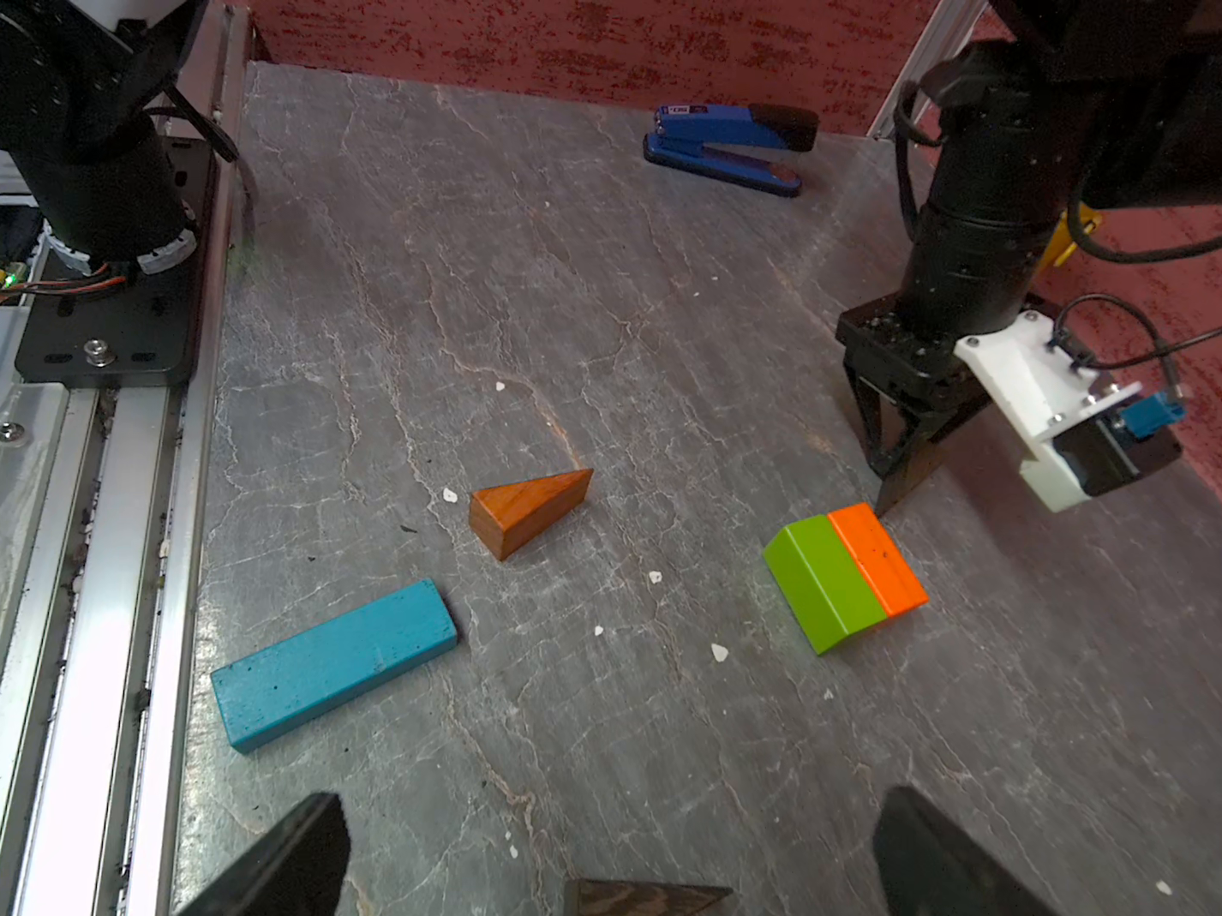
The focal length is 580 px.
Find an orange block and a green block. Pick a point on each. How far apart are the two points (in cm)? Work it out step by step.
Orange block: pixel (878, 559), depth: about 31.0 cm
Green block: pixel (827, 590), depth: about 29.2 cm
Offset in the image plane: about 3.7 cm
Depth offset = 31.0 - 29.2 = 1.8 cm
Straight-line distance = sqrt(offset in the image plane^2 + depth offset^2) = sqrt(3.7^2 + 1.8^2) = 4.1 cm
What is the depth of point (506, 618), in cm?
27.8
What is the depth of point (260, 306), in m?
0.340
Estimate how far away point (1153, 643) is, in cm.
36.5
